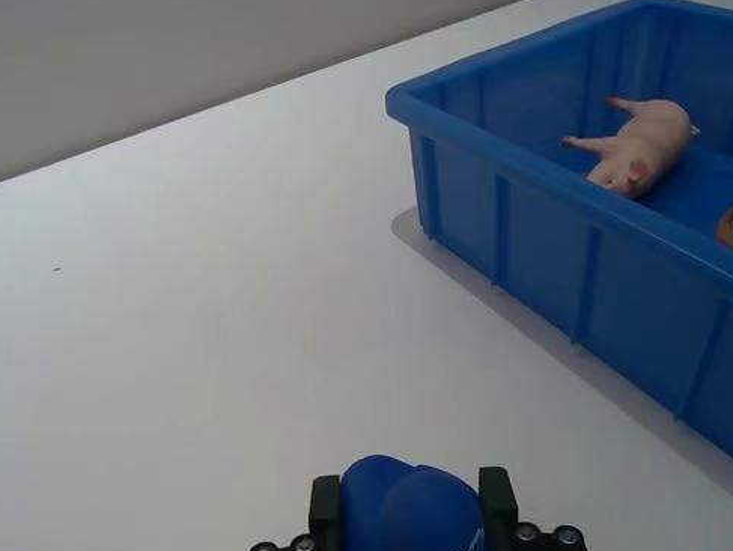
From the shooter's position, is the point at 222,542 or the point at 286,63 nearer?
the point at 222,542

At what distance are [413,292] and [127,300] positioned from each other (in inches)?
5.36

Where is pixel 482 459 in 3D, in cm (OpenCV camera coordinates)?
(3.9, 6.2, 19.5)

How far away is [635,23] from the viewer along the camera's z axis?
314 millimetres

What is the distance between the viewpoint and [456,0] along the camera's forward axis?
0.547 metres

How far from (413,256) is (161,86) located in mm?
268

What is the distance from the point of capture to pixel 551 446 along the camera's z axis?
195 millimetres

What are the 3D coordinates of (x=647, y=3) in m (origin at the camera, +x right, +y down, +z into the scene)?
(0.148, -0.142, 0.310)

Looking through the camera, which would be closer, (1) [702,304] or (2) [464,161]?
(1) [702,304]

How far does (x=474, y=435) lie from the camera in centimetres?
20.3

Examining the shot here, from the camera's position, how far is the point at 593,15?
30.2cm

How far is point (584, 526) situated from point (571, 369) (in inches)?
2.44

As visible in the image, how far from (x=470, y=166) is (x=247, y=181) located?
0.553ft

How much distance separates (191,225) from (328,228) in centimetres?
7.9

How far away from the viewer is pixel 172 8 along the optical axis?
1.381 feet

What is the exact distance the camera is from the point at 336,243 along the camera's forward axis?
30.0 cm

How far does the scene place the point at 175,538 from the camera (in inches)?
7.37

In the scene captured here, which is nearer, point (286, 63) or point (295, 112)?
point (295, 112)

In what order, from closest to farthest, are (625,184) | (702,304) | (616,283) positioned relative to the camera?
(702,304) < (616,283) < (625,184)

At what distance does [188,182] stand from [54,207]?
0.082 m

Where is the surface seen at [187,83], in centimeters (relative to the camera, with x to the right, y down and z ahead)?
(-13.4, -14.4, 45.1)

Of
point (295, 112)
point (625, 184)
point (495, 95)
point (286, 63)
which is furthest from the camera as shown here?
point (286, 63)

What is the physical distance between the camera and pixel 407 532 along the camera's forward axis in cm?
15.0
